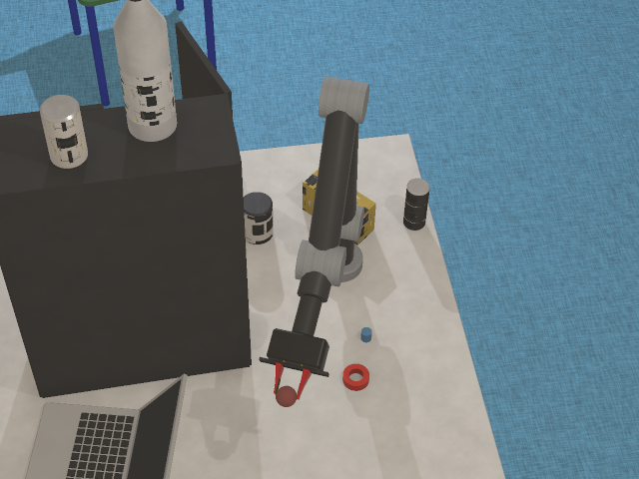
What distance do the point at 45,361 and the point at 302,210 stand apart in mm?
749

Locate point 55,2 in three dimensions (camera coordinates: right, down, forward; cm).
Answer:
(-95.9, -86.1, 449.4)

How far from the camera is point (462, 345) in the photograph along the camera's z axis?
2.72m

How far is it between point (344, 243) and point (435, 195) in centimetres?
124.0

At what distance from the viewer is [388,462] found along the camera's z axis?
253.3 cm

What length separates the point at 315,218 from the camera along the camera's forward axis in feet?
7.75

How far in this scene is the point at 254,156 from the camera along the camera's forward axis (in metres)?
3.07

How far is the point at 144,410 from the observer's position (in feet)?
8.40

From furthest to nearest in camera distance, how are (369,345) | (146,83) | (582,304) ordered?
(582,304)
(369,345)
(146,83)

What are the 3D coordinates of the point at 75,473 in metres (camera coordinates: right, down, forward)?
(-0.492, 0.472, 2.493)

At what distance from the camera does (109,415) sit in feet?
8.46

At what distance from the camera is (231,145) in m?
2.20

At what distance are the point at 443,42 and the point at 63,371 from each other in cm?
229.1

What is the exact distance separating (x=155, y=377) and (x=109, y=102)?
1.74m

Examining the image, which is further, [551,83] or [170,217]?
[551,83]

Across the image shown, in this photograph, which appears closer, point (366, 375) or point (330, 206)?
point (330, 206)

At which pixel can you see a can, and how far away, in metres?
(416,204), 2.843 metres

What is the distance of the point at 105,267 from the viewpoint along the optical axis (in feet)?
7.62
